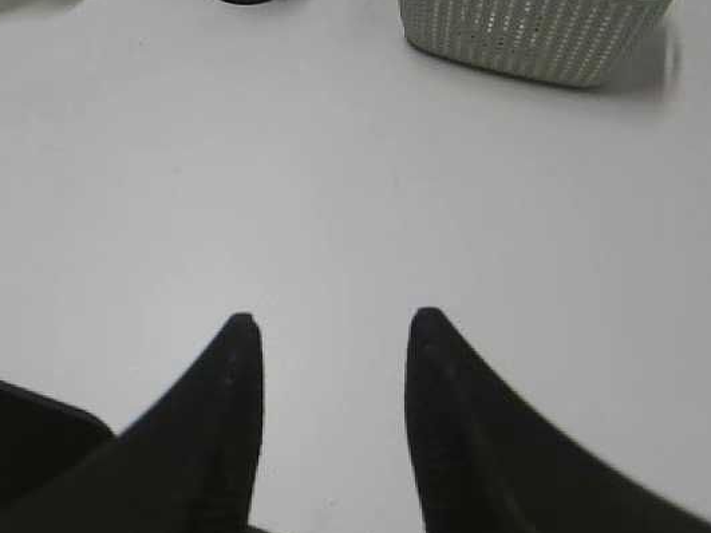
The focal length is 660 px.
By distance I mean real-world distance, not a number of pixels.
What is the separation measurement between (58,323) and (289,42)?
0.289 m

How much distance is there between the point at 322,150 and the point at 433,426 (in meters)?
0.376

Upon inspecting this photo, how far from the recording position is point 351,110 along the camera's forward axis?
486 millimetres

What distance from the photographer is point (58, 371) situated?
357 mm

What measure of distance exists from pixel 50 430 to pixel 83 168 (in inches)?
7.04

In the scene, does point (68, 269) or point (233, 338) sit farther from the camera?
point (68, 269)

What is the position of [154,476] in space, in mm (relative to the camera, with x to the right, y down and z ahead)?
(-21, 22, 72)

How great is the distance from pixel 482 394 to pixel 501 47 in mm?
452

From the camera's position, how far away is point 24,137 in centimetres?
45.0

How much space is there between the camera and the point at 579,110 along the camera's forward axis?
50.0cm

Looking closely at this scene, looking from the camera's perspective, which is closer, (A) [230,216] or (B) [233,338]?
(B) [233,338]

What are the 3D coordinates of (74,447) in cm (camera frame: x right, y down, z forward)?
(-14.2, 9.2, 33.9)

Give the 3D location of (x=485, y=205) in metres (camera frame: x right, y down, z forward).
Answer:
(0.087, -0.041, 0.440)

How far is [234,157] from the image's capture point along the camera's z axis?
45.1 cm

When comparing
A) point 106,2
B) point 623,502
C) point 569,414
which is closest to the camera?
point 623,502

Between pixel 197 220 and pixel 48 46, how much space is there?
21.9cm

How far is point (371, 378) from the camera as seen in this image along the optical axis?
365 mm

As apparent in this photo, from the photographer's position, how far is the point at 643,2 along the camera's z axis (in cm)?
43.5

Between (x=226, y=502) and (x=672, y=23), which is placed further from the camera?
(x=672, y=23)

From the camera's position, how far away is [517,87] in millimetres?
512

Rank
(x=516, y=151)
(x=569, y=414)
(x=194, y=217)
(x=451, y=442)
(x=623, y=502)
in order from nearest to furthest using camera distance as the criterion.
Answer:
(x=623, y=502)
(x=451, y=442)
(x=569, y=414)
(x=194, y=217)
(x=516, y=151)

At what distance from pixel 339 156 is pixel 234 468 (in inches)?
14.94

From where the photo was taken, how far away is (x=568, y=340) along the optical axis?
385 mm
